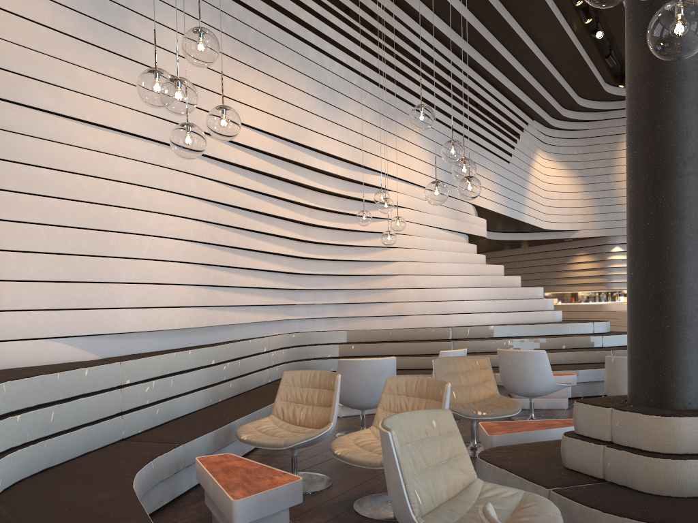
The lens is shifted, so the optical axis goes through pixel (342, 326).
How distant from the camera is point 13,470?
3.02m

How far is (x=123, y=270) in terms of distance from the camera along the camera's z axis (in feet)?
14.1

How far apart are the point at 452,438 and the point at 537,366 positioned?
3.42m

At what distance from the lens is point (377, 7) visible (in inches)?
296

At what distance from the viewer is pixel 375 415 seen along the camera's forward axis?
13.0 ft

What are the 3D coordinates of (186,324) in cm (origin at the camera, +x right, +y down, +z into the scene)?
(-127, -2, 492)

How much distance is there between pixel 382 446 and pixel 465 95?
8997mm

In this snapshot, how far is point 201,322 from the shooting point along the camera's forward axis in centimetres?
515

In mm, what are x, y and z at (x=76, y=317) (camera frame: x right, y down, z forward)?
(-1761, -63, 3979)

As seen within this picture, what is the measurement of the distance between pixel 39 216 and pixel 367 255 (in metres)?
4.52

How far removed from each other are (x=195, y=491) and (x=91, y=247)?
5.92 feet

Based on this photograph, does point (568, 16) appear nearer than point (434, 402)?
No

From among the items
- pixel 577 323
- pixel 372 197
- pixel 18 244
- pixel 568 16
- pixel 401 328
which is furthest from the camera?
pixel 568 16

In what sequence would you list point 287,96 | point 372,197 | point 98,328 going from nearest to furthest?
point 98,328
point 287,96
point 372,197

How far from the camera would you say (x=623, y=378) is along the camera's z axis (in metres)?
5.02

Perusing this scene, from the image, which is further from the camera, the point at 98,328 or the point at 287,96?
the point at 287,96

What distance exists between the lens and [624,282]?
48.5 feet

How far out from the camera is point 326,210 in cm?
698

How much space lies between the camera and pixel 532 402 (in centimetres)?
617

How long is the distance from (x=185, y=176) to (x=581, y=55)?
9355 mm

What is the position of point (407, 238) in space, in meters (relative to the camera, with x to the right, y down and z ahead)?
(0.88, -1.19, 8.06)

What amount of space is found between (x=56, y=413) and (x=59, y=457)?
10.2 inches

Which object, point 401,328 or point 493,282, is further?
point 493,282
